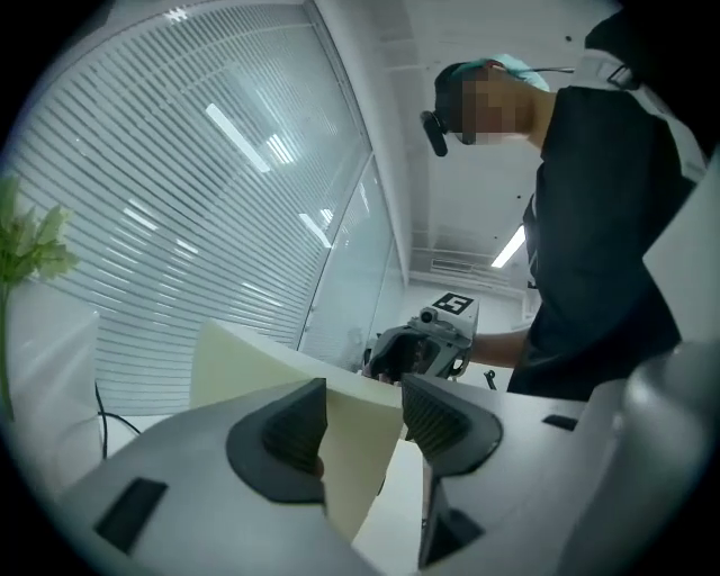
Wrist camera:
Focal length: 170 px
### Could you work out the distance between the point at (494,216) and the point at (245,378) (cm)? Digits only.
336.5

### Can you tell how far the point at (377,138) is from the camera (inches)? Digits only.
41.5

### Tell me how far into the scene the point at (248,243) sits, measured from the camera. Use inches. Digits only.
17.9

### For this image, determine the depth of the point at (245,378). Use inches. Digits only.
4.9

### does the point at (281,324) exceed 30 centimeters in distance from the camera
yes

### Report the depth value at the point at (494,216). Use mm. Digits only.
2239

